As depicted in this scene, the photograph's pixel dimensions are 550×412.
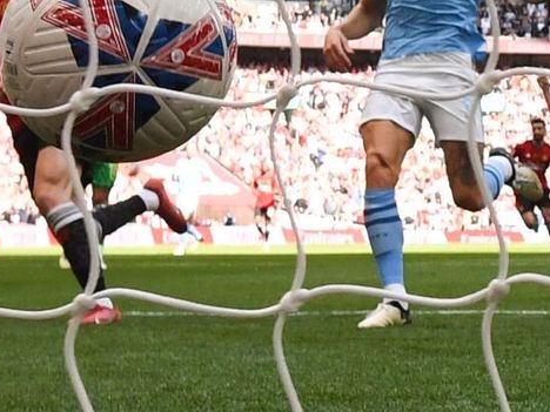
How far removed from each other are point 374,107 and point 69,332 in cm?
293

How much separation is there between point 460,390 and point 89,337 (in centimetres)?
165

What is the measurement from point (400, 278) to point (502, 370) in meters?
1.06

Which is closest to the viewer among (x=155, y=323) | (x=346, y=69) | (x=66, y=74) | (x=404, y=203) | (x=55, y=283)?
(x=66, y=74)

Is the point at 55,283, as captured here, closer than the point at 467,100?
No

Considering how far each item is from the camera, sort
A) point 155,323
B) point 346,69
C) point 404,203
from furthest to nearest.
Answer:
1. point 404,203
2. point 155,323
3. point 346,69

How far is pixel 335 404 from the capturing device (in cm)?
295

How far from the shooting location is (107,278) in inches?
343

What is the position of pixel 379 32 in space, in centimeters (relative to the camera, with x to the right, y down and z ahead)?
(199, -335, 2455)

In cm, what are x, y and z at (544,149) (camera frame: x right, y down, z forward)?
(214, -45, 1028)

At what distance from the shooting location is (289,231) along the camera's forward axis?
18.9 m

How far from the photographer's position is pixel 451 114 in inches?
183

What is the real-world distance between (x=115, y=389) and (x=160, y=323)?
180 centimetres

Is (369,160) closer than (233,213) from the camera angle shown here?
Yes

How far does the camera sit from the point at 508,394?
3120mm

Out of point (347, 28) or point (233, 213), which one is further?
point (233, 213)

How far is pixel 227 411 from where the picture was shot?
286cm

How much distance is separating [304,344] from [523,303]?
224 cm

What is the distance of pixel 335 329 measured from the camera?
463cm

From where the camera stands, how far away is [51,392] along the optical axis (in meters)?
3.19

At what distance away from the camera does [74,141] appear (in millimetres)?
2771

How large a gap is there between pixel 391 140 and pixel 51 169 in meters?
1.24

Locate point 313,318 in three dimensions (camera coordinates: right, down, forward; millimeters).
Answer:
(152, 456, 5134)
